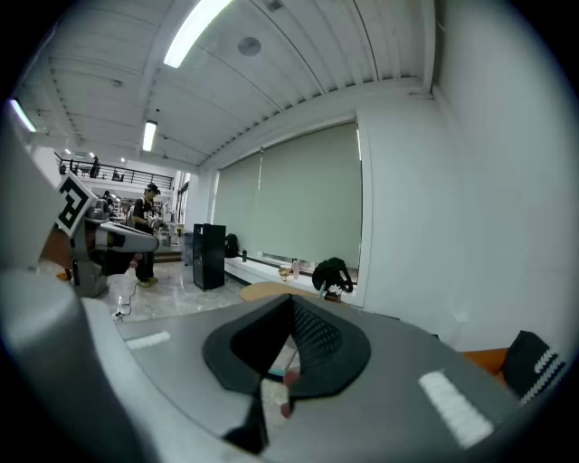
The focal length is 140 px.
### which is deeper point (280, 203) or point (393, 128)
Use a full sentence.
From the camera's viewpoint, the farther of point (280, 203) and point (393, 128) is point (280, 203).

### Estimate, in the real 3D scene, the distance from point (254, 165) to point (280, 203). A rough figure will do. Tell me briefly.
Straight-line distance, point (254, 165) to point (280, 203): 4 ft.

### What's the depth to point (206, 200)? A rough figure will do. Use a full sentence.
The camera depth at point (206, 200) is 11 ft.

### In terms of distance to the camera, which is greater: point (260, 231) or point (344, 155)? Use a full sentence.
Ranking point (260, 231) and point (344, 155) by depth, the farther comes out as point (260, 231).

